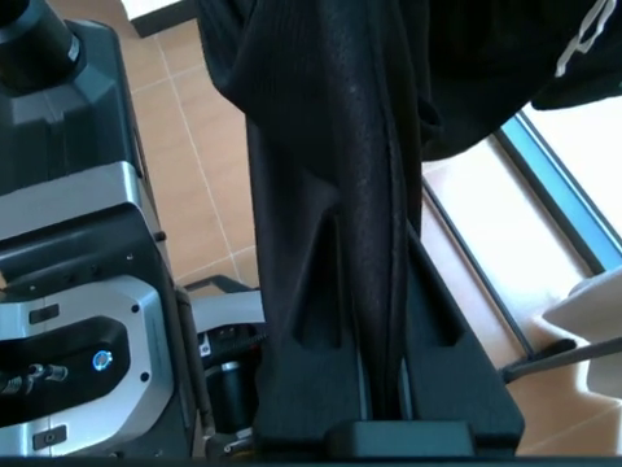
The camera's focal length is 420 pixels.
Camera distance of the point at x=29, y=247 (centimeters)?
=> 40.9 centimeters
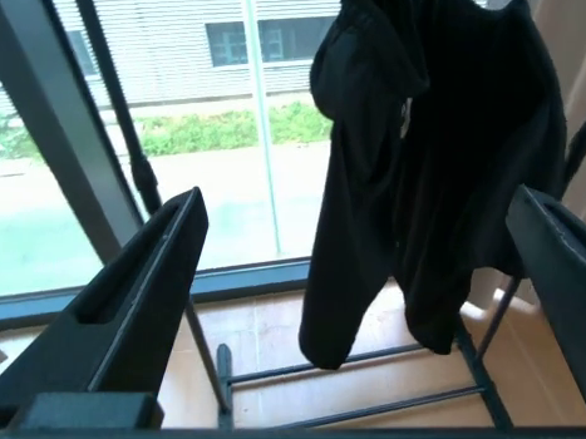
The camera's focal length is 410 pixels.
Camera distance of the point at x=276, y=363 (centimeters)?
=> 135.3 centimeters
